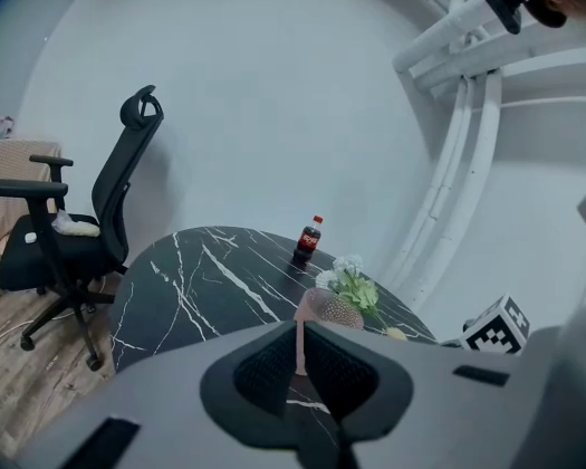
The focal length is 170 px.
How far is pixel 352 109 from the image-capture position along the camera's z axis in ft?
2.645

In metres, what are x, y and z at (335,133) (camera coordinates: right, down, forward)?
(0.232, -0.563, 0.838)

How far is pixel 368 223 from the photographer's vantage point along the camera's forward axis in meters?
0.993

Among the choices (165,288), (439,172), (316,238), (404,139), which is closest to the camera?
(165,288)

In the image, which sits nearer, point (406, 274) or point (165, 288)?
point (165, 288)

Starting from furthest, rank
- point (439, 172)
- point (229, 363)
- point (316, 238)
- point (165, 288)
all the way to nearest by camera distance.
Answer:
point (439, 172) → point (316, 238) → point (165, 288) → point (229, 363)

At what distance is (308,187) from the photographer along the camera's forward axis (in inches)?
35.58

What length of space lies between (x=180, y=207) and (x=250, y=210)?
409mm

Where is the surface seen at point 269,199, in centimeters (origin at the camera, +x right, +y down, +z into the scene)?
(-12.8, -19.2, 90.0)

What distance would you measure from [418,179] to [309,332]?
1273 millimetres

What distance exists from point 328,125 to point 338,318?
957mm

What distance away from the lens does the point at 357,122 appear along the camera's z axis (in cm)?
82.9

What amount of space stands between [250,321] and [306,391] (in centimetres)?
12.7

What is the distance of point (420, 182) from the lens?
95.7 cm

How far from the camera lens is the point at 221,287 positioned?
11.09 inches

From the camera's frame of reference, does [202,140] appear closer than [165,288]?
No

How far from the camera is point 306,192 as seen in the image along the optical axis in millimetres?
911

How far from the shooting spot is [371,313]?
34.4 cm

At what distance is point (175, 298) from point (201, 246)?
0.196m

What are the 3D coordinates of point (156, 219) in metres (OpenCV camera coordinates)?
(-0.803, -0.093, 0.838)

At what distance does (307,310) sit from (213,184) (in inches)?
34.70

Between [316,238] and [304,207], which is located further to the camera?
[304,207]

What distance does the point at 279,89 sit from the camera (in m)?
0.742
